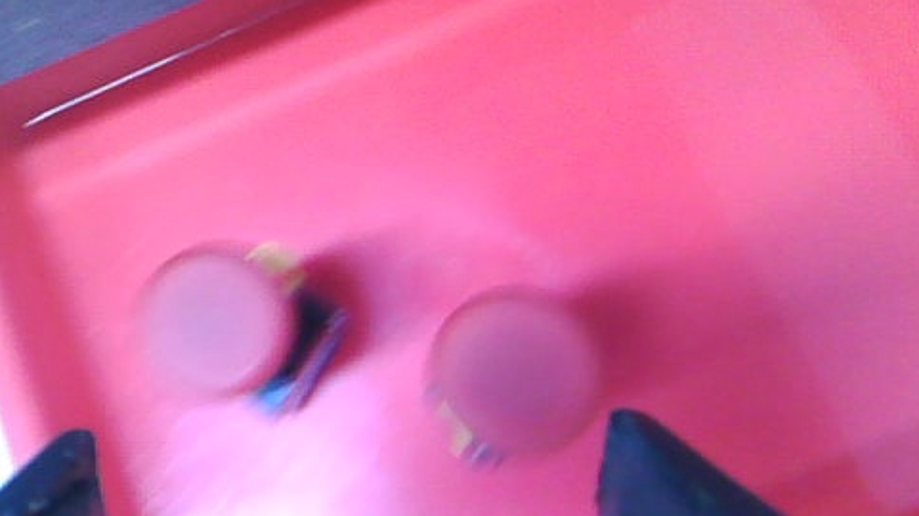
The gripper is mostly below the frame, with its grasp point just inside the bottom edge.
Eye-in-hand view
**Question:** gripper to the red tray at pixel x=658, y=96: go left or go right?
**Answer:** right

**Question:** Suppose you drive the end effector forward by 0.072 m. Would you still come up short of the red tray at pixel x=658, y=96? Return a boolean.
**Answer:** true

